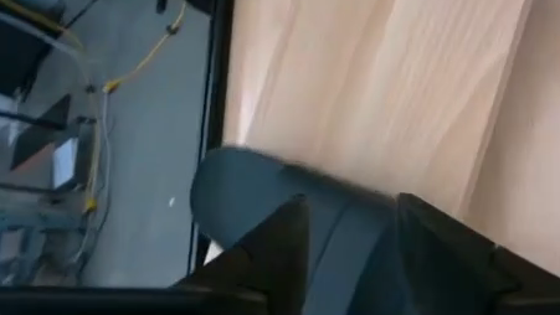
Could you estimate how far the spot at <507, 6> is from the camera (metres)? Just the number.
0.21
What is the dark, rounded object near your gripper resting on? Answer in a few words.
a light wooden surface
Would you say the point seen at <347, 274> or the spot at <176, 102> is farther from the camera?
spot at <176, 102>
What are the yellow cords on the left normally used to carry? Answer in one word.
electricity
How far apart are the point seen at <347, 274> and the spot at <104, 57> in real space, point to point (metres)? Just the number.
3.46
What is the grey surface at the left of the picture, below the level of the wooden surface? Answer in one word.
floor
